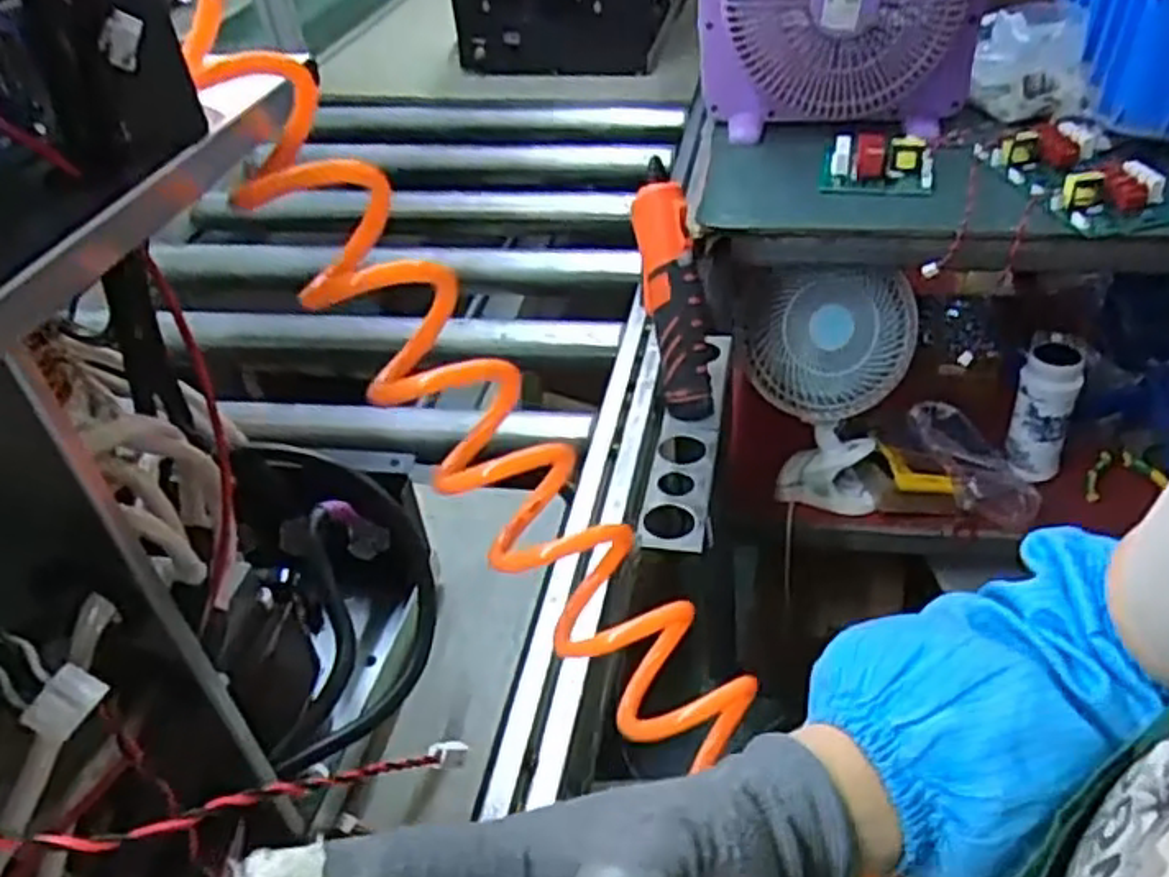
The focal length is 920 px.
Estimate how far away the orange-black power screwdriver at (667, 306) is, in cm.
79.4
